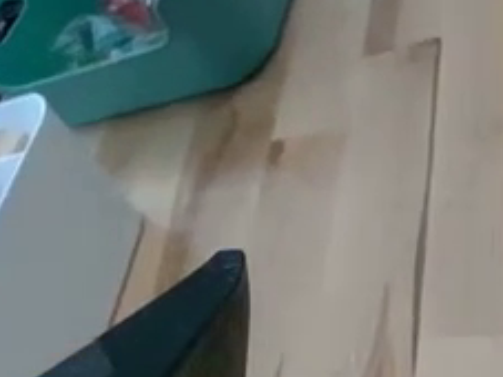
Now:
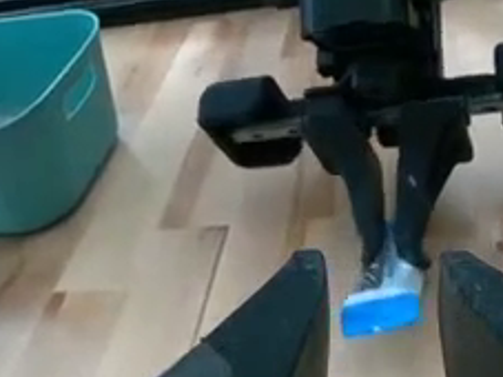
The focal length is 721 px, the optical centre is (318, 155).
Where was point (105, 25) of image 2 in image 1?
out of view
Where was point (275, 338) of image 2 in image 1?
on the gripper
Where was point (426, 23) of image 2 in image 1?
moved
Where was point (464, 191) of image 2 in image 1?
out of view
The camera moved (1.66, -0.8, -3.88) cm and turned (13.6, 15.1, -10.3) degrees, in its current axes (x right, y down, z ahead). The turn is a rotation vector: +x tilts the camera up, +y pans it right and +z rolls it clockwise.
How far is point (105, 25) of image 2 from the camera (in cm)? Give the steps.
In image 1: out of view, so can't triangulate
Depth: about 64.7 cm
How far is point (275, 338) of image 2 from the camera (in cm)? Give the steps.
In image 1: it moves with the camera, so can't triangulate
Depth: about 7.6 cm
